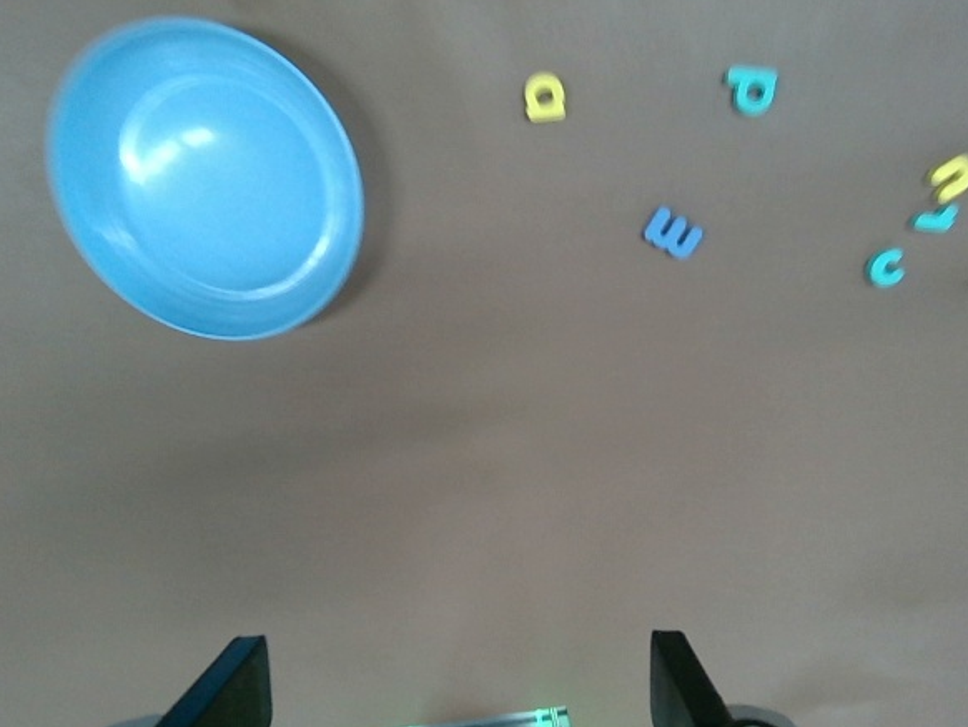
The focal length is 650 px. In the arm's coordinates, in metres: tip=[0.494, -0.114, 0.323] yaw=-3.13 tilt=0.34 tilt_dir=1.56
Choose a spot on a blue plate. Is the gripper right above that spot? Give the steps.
Blue plate: pixel (205, 178)
Going straight down, the gripper lands at: (491, 293)
Gap right in the picture ≈ -0.191 m
Gap up in the picture ≈ 0.084 m
Picture right, in the arm's axes = (cos(yaw), sin(yaw)) = (cos(-3.13), sin(-3.13)) = (-1.000, -0.012)
Picture up, in the arm's axes = (-sin(yaw), cos(yaw)) = (0.012, -1.000)
Move = gap right × picture right + gap up × picture up = -0.191 × (-1.000, -0.012) + 0.084 × (0.012, -1.000) = (0.192, -0.082) m
Goal = tip + move = (0.494, -0.114) + (0.192, -0.082) = (0.686, -0.196) m
Length of the move = √(0.192² + (-0.082)²) = 0.209 m
Lined up (within 0.02 m)? 0.209 ≥ 0.02, so no
